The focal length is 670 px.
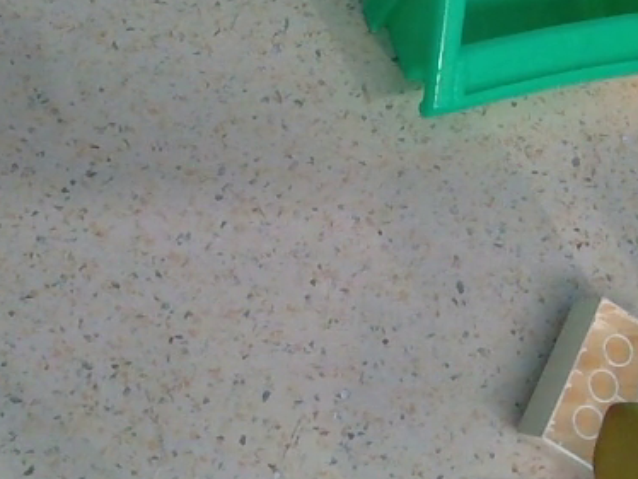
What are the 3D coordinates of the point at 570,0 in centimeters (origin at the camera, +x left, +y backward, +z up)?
(-12.3, -32.9, 11.7)

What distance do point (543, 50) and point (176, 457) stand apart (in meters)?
0.22

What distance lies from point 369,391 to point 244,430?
0.05 metres

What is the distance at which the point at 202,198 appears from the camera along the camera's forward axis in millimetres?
273

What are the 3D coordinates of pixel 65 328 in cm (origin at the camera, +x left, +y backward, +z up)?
(9.8, -25.1, -3.4)

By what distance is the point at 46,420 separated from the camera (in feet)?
0.80

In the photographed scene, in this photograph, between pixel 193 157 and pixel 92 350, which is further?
pixel 193 157

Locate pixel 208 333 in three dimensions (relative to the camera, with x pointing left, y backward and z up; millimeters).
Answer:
(44, -264, -37)

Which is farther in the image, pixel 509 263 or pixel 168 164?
pixel 509 263

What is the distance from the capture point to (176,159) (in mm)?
273

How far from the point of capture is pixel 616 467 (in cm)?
9.4

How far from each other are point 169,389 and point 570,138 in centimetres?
21.4

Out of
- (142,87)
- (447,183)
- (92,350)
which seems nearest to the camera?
(92,350)

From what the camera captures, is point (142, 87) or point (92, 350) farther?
point (142, 87)

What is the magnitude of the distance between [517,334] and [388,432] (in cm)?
7.1

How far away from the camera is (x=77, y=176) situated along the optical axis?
0.26 meters

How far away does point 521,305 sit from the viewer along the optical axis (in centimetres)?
29.9

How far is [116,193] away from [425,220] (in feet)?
0.43

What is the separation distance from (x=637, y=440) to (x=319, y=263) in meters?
0.20

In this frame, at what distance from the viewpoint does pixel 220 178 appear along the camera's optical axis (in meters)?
0.28

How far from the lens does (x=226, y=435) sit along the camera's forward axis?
10.21 inches

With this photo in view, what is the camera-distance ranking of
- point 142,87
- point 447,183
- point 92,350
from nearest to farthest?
point 92,350 < point 142,87 < point 447,183

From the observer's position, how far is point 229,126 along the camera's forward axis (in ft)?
0.92
